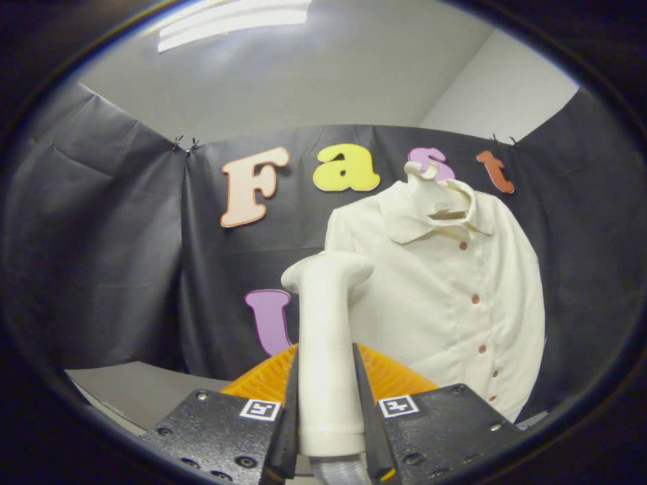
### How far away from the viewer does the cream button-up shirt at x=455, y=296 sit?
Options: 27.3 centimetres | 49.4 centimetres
27.3 centimetres

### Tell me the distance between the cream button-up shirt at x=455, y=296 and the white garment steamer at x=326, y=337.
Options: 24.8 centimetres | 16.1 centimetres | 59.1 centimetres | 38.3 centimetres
24.8 centimetres

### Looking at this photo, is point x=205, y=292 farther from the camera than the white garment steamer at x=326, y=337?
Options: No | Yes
Yes

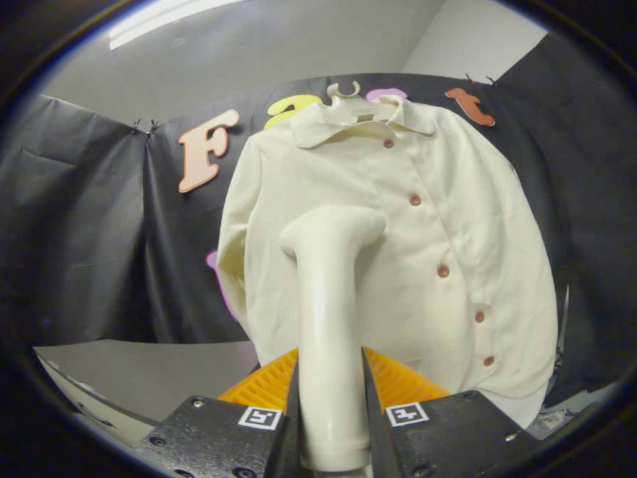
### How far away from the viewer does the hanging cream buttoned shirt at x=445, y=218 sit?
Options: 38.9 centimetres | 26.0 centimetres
26.0 centimetres

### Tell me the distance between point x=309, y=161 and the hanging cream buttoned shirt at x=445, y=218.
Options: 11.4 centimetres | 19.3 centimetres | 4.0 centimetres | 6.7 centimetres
19.3 centimetres

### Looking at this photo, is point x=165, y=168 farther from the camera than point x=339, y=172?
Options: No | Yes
Yes

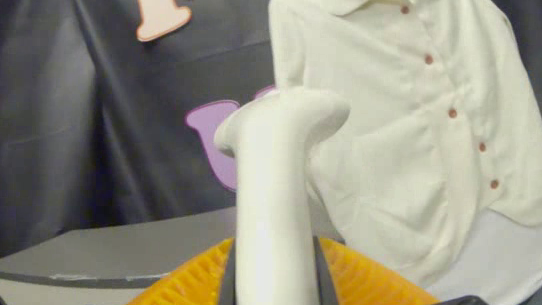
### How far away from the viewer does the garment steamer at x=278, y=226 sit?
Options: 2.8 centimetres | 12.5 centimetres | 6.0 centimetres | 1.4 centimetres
12.5 centimetres

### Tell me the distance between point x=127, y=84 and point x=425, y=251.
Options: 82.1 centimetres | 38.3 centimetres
82.1 centimetres

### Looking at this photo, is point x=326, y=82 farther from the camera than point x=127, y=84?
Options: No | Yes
No

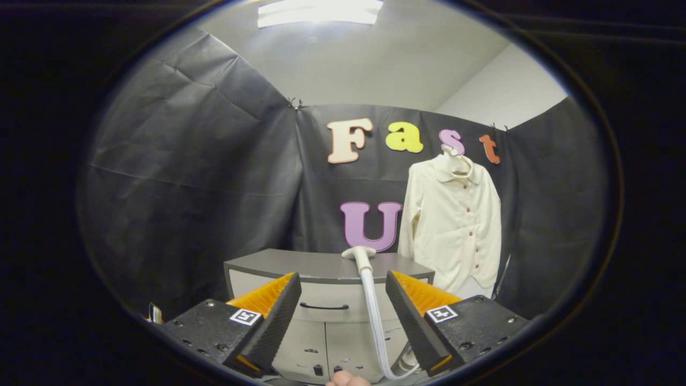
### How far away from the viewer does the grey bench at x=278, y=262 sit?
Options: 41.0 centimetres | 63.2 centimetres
41.0 centimetres

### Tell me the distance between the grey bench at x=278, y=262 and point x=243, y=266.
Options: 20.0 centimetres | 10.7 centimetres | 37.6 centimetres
10.7 centimetres

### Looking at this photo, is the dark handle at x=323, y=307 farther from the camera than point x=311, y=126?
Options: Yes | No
No

